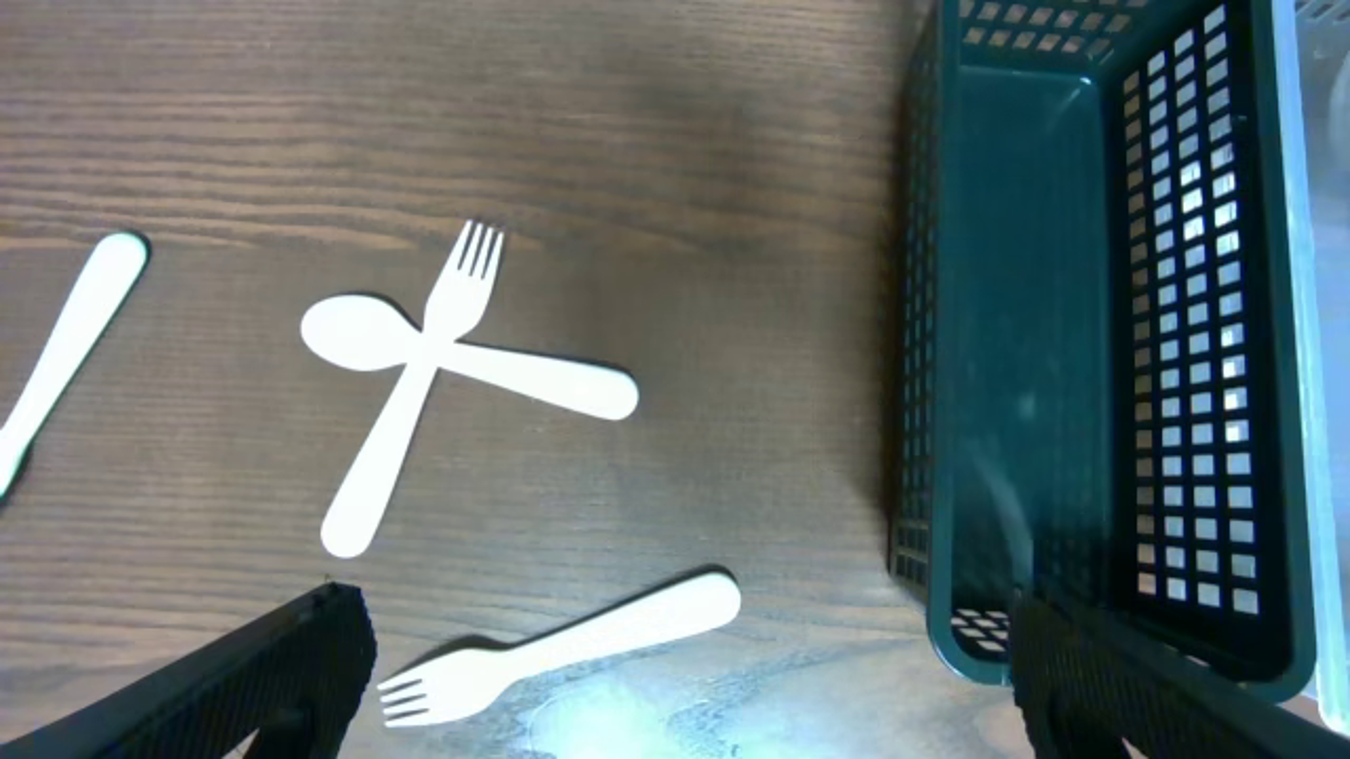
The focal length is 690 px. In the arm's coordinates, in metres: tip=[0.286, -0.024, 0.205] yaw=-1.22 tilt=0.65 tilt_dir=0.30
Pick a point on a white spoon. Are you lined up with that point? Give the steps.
White spoon: pixel (359, 334)
Where the gripper would land, going straight down: (657, 547)
Gap right in the picture ≈ -0.140 m
Gap up in the picture ≈ 0.094 m
Picture right, in the arm's axes = (cos(yaw), sin(yaw)) = (cos(-1.22), sin(-1.22)) = (0.344, -0.939)
Picture up, in the arm's axes = (-sin(yaw), cos(yaw)) = (0.939, 0.344)
Move = gap right * picture right + gap up * picture up = -0.140 * (0.344, -0.939) + 0.094 * (0.939, 0.344) = (0.040, 0.164) m
Goal = tip + move = (0.286, -0.024) + (0.040, 0.164) = (0.326, 0.140) m
Length of the move = sqrt(0.040^2 + 0.164^2) = 0.169 m
Lined up (within 0.02 m)? 0.169 >= 0.02, so no
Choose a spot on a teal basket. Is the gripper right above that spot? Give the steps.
Teal basket: pixel (1100, 475)
Where the gripper would land, going straight down: (657, 547)
Gap right in the picture ≈ 0.205 m
Gap up in the picture ≈ 0.034 m
Picture right, in the arm's axes = (cos(yaw), sin(yaw)) = (cos(-1.22), sin(-1.22)) = (0.344, -0.939)
Picture up, in the arm's axes = (-sin(yaw), cos(yaw)) = (0.939, 0.344)
Move = gap right * picture right + gap up * picture up = 0.205 * (0.344, -0.939) + 0.034 * (0.939, 0.344) = (0.102, -0.181) m
Goal = tip + move = (0.286, -0.024) + (0.102, -0.181) = (0.388, -0.205) m
Length of the move = sqrt(0.102^2 + (-0.181)^2) = 0.208 m
Lined up (within 0.02 m)? 0.208 >= 0.02, so no
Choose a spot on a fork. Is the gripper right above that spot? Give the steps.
Fork: pixel (452, 686)
Where the gripper would land, going straight down: (657, 547)
Gap right in the picture ≈ -0.087 m
Gap up in the picture ≈ -0.060 m
Picture right, in the arm's axes = (cos(yaw), sin(yaw)) = (cos(-1.22), sin(-1.22)) = (0.344, -0.939)
Picture up, in the arm's axes = (-sin(yaw), cos(yaw)) = (0.939, 0.344)
Move = gap right * picture right + gap up * picture up = -0.087 * (0.344, -0.939) + (-0.060) * (0.939, 0.344) = (-0.086, 0.061) m
Goal = tip + move = (0.286, -0.024) + (-0.086, 0.061) = (0.200, 0.037) m
Length of the move = sqrt((-0.086)^2 + 0.061^2) = 0.105 m
Lined up (within 0.02 m)? 0.105 >= 0.02, so no
